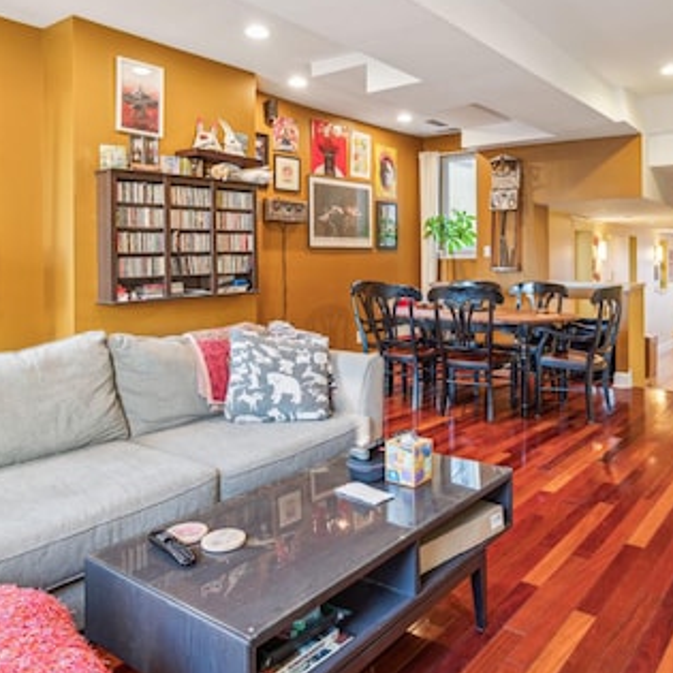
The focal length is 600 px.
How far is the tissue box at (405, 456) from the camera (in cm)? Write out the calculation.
Edge pixels: (409, 431), (409, 487)
Real span across the line of sight ~ 18.2 cm
Apparent span = 487 - 431 = 56 px
Distance = focal length * real span / apparent span = 600 * 18.2 / 56 = 195.0 cm
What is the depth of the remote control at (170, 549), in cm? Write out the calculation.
Edge pixels: (148, 535), (197, 560)
Real span across the line of sight ~ 13.7 cm
Apparent span = sqrt((197 - 148)**2 + (560 - 535)**2) = 55 px
Distance = focal length * real span / apparent span = 600 * 13.7 / 55 = 149.5 cm
